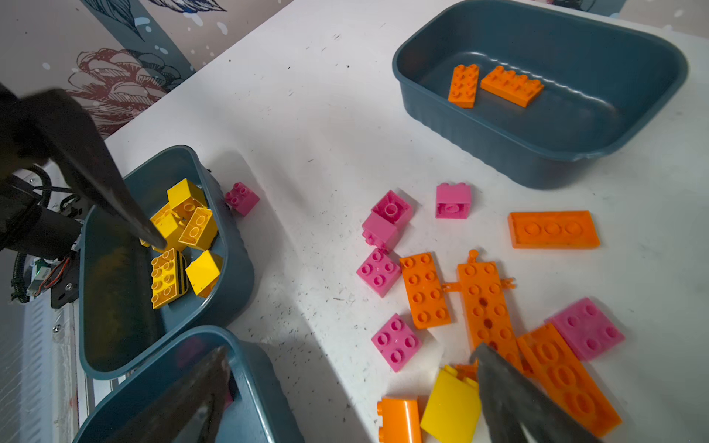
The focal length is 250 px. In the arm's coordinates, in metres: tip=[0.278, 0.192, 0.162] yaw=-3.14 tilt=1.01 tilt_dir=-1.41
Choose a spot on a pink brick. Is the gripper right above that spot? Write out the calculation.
Pink brick: pixel (395, 340)
Going straight down, the gripper lands at: (389, 365)
Error right in the image ≈ 0.006 m
Error up in the image ≈ 0.018 m
Image right, in the arm's axes = (cos(yaw), sin(yaw)) = (cos(-3.14), sin(-3.14)) = (-1.000, -0.002)
Image up, in the arm's axes = (-sin(yaw), cos(yaw)) = (0.002, -1.000)
Move = error right × image right + error up × image up = 0.006 × (-1.000, -0.002) + 0.018 × (0.002, -1.000) = (-0.006, -0.018) m
Target = tip + move = (0.278, 0.192) + (-0.006, -0.018) = (0.272, 0.174) m
Distance to move = √((-0.006)² + (-0.018)²) = 0.019 m
Lined up (within 0.02 m)? 0.019 < 0.02, so yes
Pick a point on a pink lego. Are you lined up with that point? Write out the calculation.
Pink lego: pixel (584, 326)
Going straight down, the gripper lands at: (389, 365)
Error right in the image ≈ 0.146 m
Error up in the image ≈ 0.023 m
Image right, in the arm's axes = (cos(yaw), sin(yaw)) = (cos(-3.14), sin(-3.14)) = (-1.000, -0.002)
Image up, in the arm's axes = (-sin(yaw), cos(yaw)) = (0.002, -1.000)
Move = error right × image right + error up × image up = 0.146 × (-1.000, -0.002) + 0.023 × (0.002, -1.000) = (-0.146, -0.023) m
Target = tip + move = (0.278, 0.192) + (-0.146, -0.023) = (0.132, 0.169) m
Distance to move = √((-0.146)² + (-0.023)²) = 0.148 m
Lined up (within 0.02 m)? 0.148 ≥ 0.02, so no
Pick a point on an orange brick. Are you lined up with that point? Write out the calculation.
Orange brick: pixel (537, 229)
Going straight down, the gripper lands at: (389, 365)
Error right in the image ≈ 0.143 m
Error up in the image ≈ 0.101 m
Image right, in the arm's axes = (cos(yaw), sin(yaw)) = (cos(-3.14), sin(-3.14)) = (-1.000, -0.002)
Image up, in the arm's axes = (-sin(yaw), cos(yaw)) = (0.002, -1.000)
Move = error right × image right + error up × image up = 0.143 × (-1.000, -0.002) + 0.101 × (0.002, -1.000) = (-0.143, -0.101) m
Target = tip + move = (0.278, 0.192) + (-0.143, -0.101) = (0.135, 0.091) m
Distance to move = √((-0.143)² + (-0.101)²) = 0.175 m
Lined up (within 0.02 m)? 0.175 ≥ 0.02, so no
